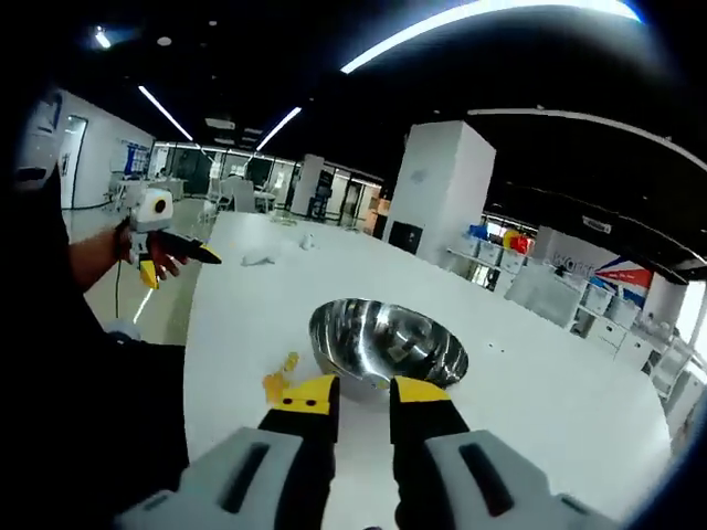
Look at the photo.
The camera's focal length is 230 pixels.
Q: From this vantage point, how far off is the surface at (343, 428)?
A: 21.4 centimetres.
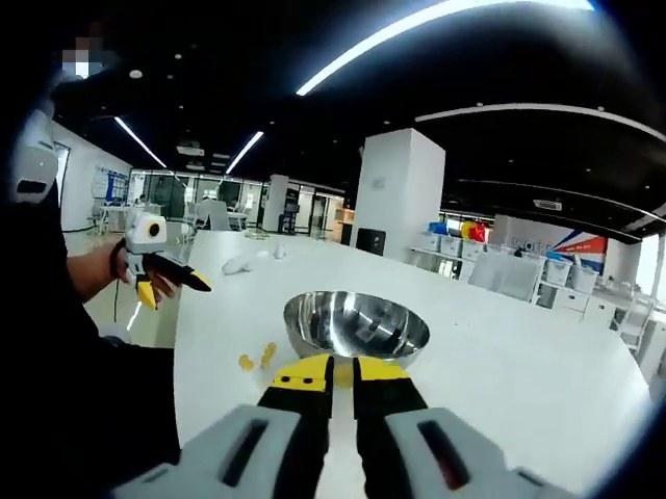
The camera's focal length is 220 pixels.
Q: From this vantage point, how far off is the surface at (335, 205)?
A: 585.5 centimetres.
